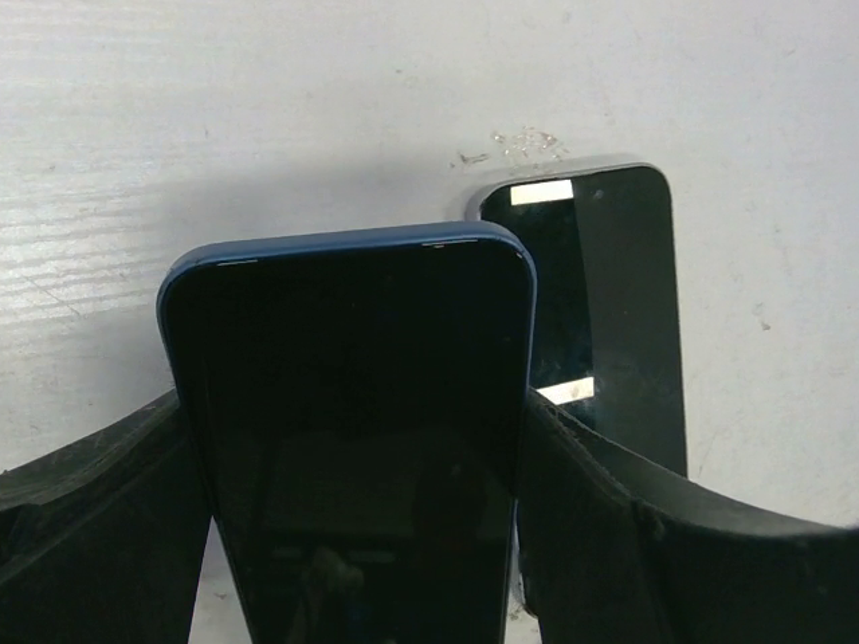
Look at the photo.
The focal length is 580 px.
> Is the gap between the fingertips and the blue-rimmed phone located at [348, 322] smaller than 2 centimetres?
No
